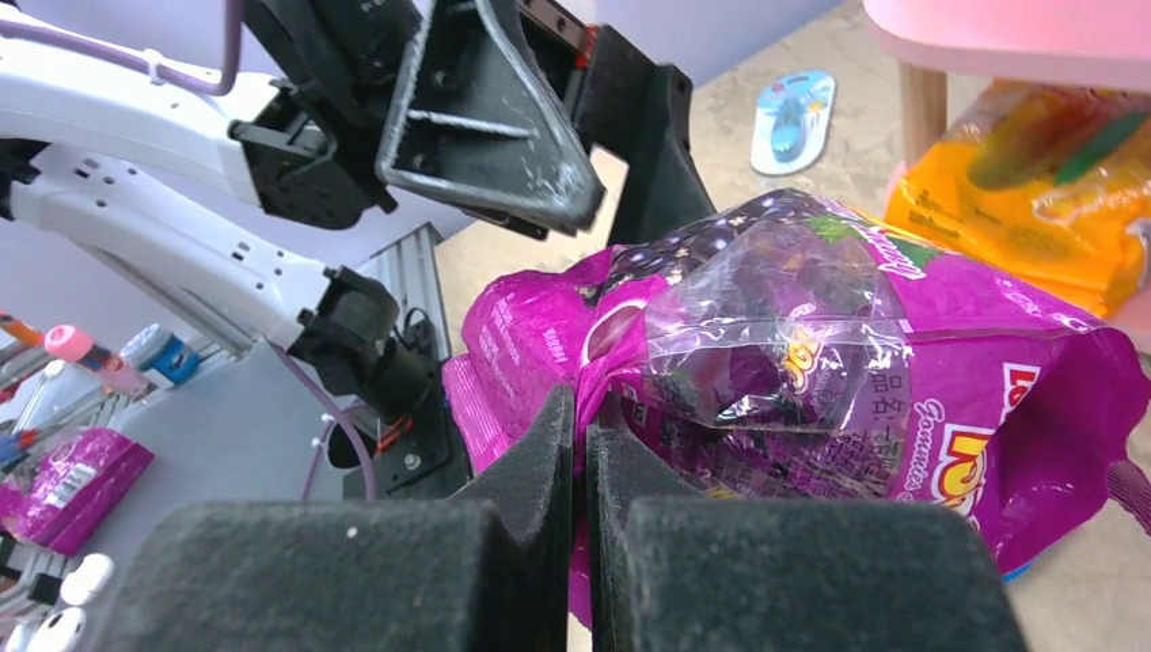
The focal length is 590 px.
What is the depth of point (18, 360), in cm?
128.0
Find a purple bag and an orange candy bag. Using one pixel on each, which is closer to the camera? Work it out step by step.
Purple bag: at (90, 472), depth ≈ 66.6 cm
Orange candy bag: at (1025, 190), depth ≈ 35.5 cm
Depths: 35.5 < 66.6
Answer: orange candy bag
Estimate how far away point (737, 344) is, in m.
0.12
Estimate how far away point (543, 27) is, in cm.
24.4
